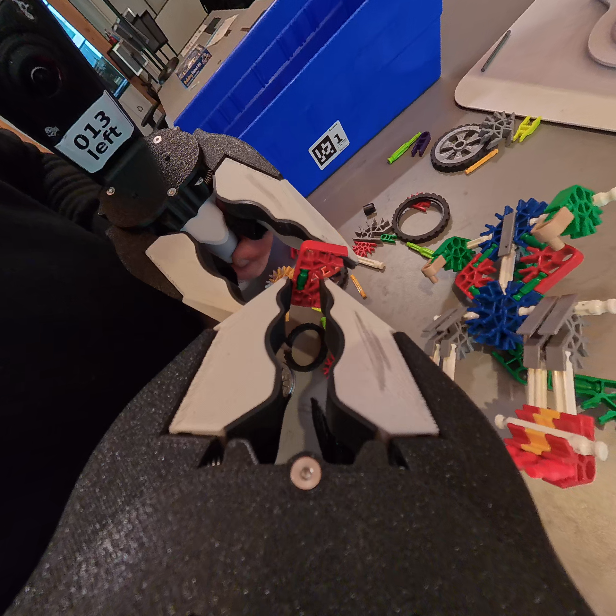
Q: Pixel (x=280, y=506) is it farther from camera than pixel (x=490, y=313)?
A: No.
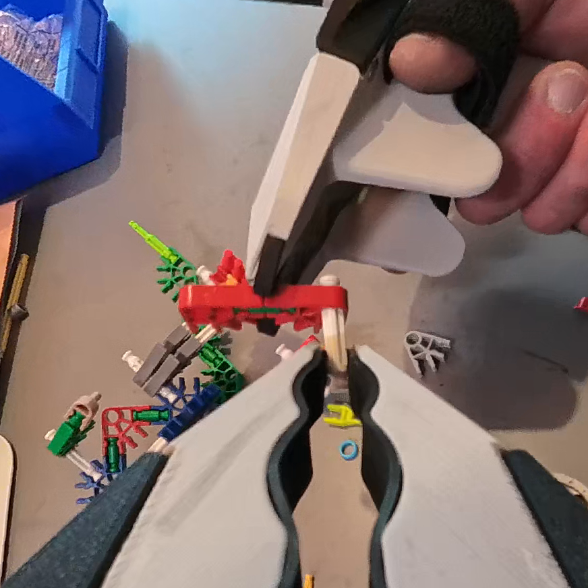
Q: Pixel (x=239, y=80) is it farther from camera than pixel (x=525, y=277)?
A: Yes.
